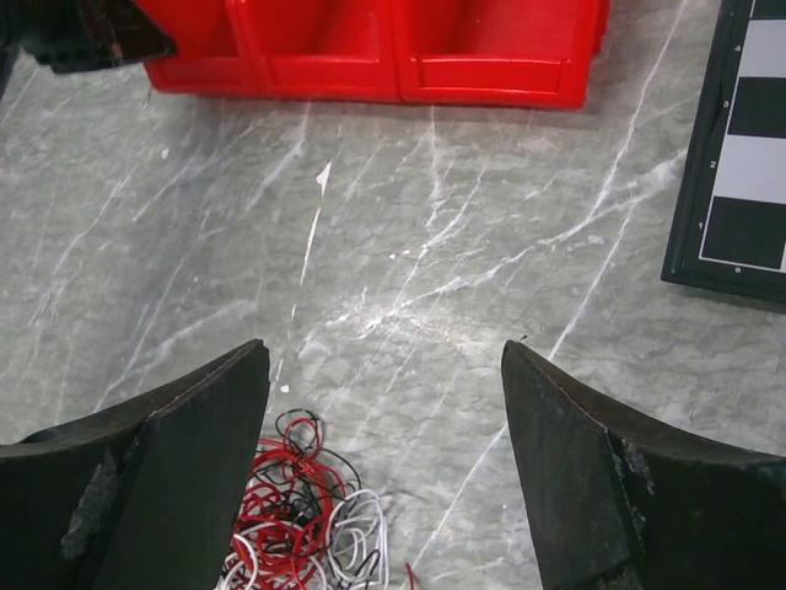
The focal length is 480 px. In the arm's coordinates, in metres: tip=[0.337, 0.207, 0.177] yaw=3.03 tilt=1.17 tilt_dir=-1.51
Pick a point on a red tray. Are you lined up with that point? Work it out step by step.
Red tray: pixel (473, 60)
Going straight down, the gripper lands at: (495, 387)
Error right in the image ~ 0.007 m, after correcting for the viewing angle (in raw pixels, the point is left of the landing spot)
Error up in the image ~ 0.197 m
Image right, in the arm's axes = (cos(yaw), sin(yaw)) = (cos(3.03), sin(3.03)) = (-0.994, 0.111)
Image up, in the arm's axes = (-sin(yaw), cos(yaw)) = (-0.111, -0.994)
Move = error right * image right + error up * image up = 0.007 * (-0.994, 0.111) + 0.197 * (-0.111, -0.994) = (-0.029, -0.195) m
New position = tip + move = (0.337, 0.207) + (-0.029, -0.195) = (0.308, 0.012) m
Distance to move = sqrt((-0.029)**2 + (-0.195)**2) = 0.197 m
Lined up (within 0.02 m)? 0.197 >= 0.02, so no
